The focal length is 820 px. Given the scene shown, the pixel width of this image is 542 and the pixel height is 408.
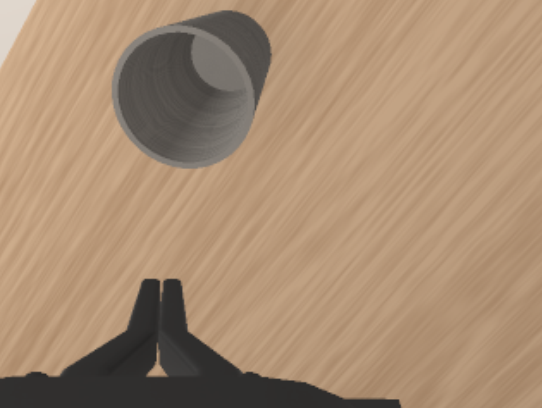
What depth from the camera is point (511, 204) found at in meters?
0.431

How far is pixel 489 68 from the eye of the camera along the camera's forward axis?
40.5cm

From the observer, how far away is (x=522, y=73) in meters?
0.403

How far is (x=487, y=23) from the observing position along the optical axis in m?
0.396

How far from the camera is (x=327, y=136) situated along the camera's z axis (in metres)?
0.436

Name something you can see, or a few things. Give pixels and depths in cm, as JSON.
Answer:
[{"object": "cup", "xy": [191, 88], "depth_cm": 42.0}]

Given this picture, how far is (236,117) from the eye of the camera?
39.1cm
